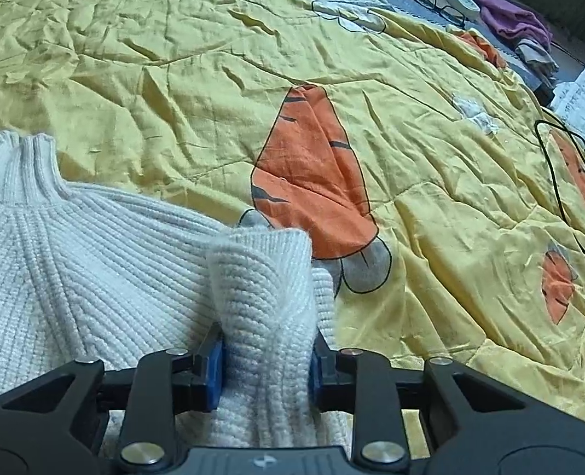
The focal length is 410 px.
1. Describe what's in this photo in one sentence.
A black gripper is pinching up a fold of white ribbed fabric that lies on a yellow quilted cover with orange patches, with some other fabric and a dark cable near the right edge.
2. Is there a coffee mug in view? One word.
No
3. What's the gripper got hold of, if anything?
A fold of white ribbed fabric
4. From the camera, how far is point [93, 325]?
Around 13.3 cm
